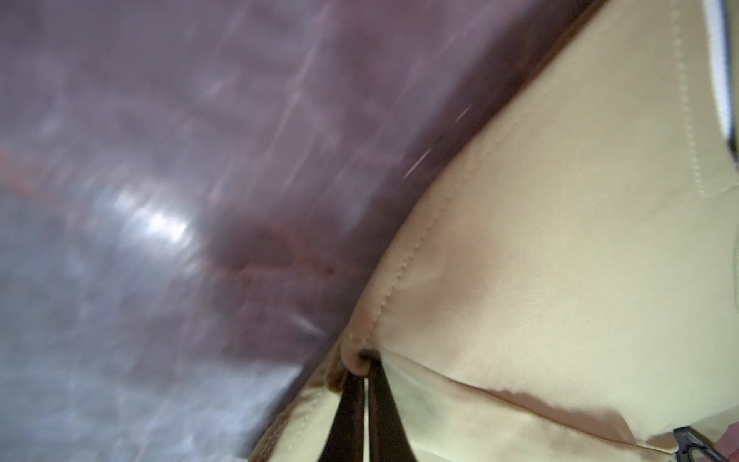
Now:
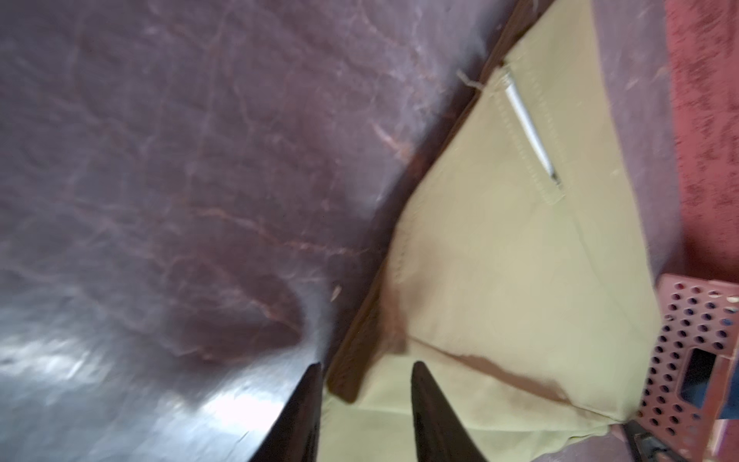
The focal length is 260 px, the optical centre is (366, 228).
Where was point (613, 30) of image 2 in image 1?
out of view
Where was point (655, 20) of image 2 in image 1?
out of view
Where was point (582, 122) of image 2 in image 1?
out of view
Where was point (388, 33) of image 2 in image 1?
out of view
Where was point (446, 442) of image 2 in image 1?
on the gripper
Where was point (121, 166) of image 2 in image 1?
out of view
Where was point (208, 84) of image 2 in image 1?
out of view
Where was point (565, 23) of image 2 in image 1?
out of view
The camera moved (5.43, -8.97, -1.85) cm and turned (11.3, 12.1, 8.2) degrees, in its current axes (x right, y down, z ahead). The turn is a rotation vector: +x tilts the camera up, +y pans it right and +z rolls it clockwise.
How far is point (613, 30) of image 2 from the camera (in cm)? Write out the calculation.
Same point in image 1: out of view, so can't triangulate
Depth ≈ 19.6 cm
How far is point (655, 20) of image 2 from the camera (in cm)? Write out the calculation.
Same point in image 1: out of view, so can't triangulate
Depth ≈ 23.7 cm
